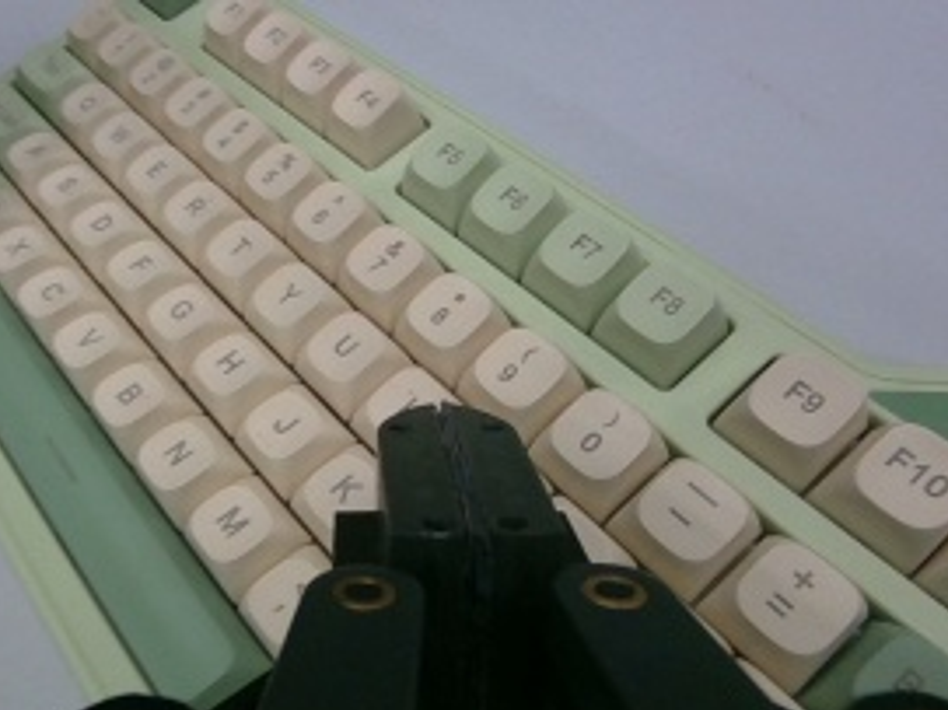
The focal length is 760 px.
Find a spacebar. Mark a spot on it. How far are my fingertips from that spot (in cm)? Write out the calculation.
Where the fingertips would meet: at (433, 463), depth ≈ 11.2 cm
Spacebar: at (197, 652), depth ≈ 12.6 cm
Ahead = object depth − fingertip depth = 12.6 − 11.2 = 1.4 cm
Right of the fingertips ≈ -3.8 cm
Down from the fingertips ≈ 3.2 cm
Straight-line distance = √(ahead² + right² + down²) = √(1.4² + (-3.8)² + 3.2²) = 5.2 cm
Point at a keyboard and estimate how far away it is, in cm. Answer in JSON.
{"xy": [222, 253], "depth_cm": 16.8}
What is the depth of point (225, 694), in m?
0.123
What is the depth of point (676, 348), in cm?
13.4
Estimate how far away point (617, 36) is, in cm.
23.5
